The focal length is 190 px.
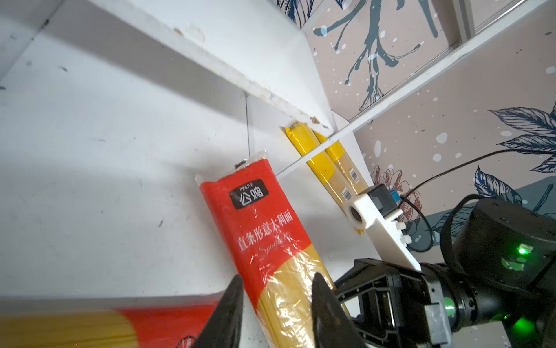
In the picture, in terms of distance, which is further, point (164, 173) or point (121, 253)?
point (164, 173)

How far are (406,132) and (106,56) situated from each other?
0.843m

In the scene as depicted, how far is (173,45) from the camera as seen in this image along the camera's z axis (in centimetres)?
12.1

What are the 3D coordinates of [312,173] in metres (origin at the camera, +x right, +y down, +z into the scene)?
(0.086, 0.009, 0.466)

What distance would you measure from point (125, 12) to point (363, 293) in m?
0.265

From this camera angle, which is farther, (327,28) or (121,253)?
(327,28)

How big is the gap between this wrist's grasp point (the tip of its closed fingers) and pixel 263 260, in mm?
100

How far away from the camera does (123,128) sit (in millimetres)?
230

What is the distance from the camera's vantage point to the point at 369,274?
19.6 centimetres

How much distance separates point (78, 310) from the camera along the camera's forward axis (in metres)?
0.149

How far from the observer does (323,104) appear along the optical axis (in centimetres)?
23.0

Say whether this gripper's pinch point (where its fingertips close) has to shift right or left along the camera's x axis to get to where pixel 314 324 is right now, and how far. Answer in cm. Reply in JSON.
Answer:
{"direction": "right", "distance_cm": 1.8}

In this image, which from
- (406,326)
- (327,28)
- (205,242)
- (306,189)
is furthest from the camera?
(327,28)

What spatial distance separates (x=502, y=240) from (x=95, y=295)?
352mm

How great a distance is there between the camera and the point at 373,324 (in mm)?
189

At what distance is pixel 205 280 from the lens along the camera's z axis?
21.9 cm

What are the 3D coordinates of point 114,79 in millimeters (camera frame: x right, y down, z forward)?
(-206, -107, 248)

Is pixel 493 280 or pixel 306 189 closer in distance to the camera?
pixel 493 280

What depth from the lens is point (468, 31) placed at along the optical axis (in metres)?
0.560

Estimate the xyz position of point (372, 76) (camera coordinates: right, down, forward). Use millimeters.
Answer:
(343, -313, 700)

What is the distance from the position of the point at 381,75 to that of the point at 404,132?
0.704 ft

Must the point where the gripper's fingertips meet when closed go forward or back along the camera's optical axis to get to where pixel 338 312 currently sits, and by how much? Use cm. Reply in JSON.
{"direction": "back", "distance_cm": 2.5}

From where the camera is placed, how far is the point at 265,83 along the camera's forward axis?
0.526 ft

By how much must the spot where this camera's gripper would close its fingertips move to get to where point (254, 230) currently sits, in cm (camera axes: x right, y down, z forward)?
(-2.2, 0.6, 10.2)

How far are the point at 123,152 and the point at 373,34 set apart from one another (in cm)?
67.8

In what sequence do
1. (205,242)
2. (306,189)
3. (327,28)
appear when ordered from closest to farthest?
(205,242) → (306,189) → (327,28)

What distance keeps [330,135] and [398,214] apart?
0.108 m
